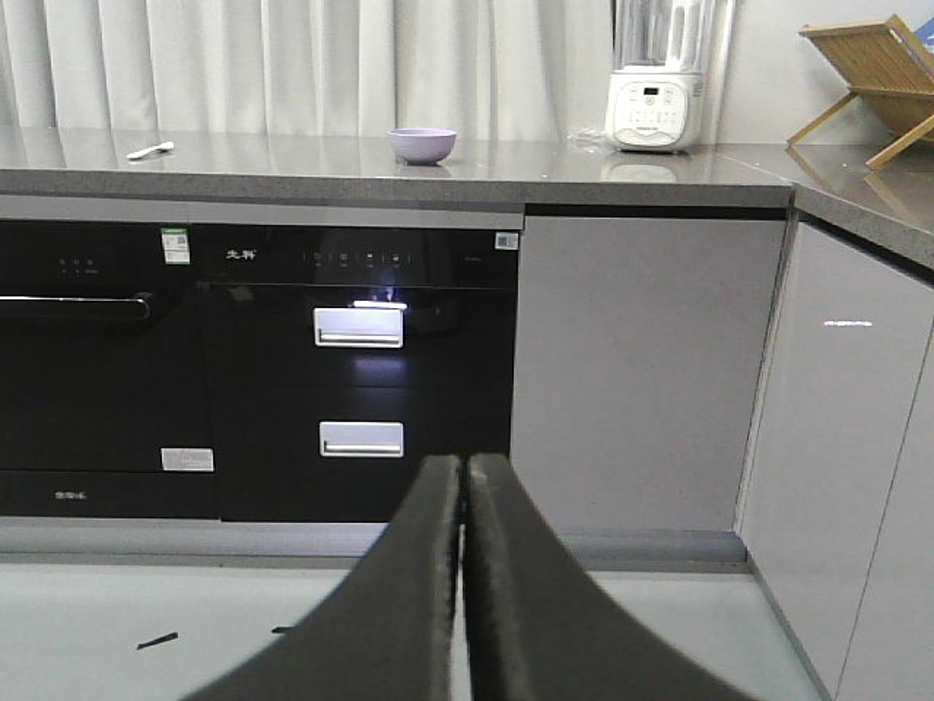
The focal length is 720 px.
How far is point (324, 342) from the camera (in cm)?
135.2
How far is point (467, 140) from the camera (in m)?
1.749
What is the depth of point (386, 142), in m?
1.694
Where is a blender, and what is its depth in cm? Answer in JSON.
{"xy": [664, 75], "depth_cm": 151.6}
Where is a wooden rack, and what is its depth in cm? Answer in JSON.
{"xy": [869, 66], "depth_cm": 151.0}
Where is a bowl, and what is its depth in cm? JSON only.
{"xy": [421, 143], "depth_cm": 132.3}
